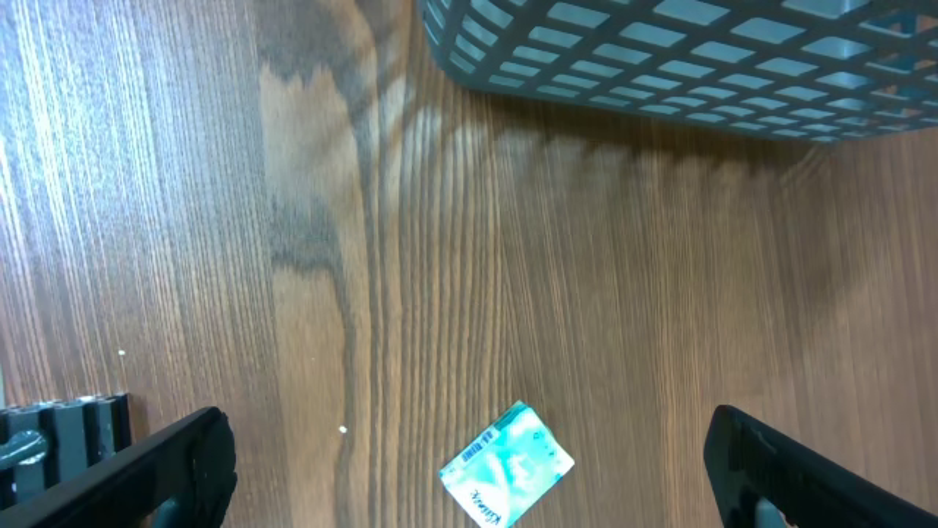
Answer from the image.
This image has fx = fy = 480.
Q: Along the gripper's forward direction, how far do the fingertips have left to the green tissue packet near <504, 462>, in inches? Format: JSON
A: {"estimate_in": 5.9}
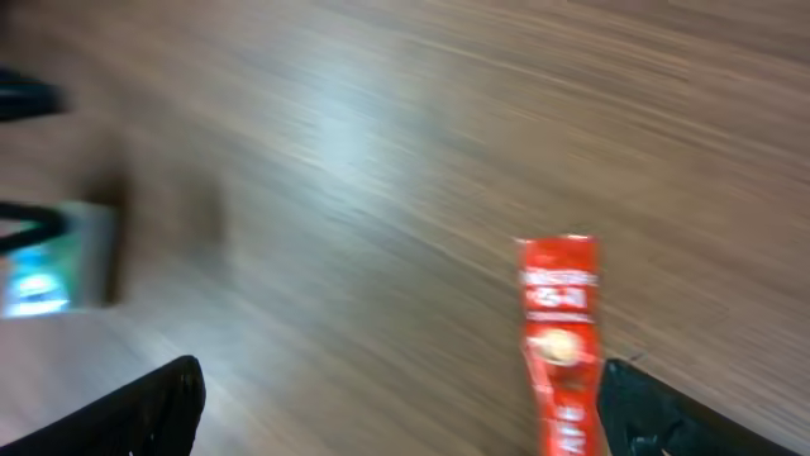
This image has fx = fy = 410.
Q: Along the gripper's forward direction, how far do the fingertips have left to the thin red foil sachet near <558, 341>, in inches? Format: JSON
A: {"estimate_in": 3.3}
